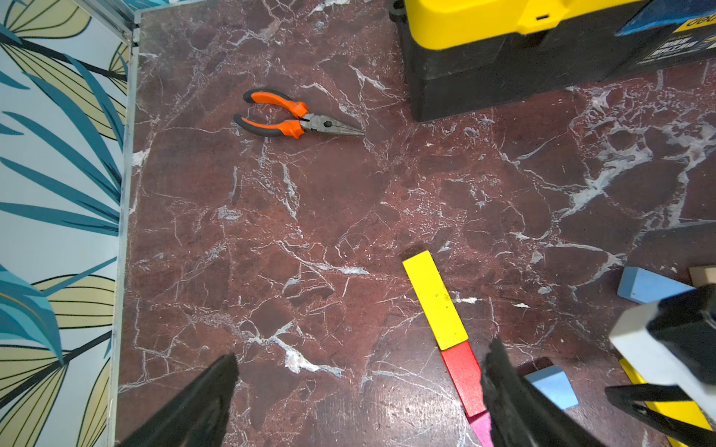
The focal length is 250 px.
How far should the hand move laterally to line up with the light-blue block at (550, 380)? Tell me briefly.
Roughly 181 mm to the right for the light-blue block at (550, 380).
How far does the hand have to reach forward to get level with the light-blue block at (550, 380)? Tell me briefly.
About 84 mm, forward only.
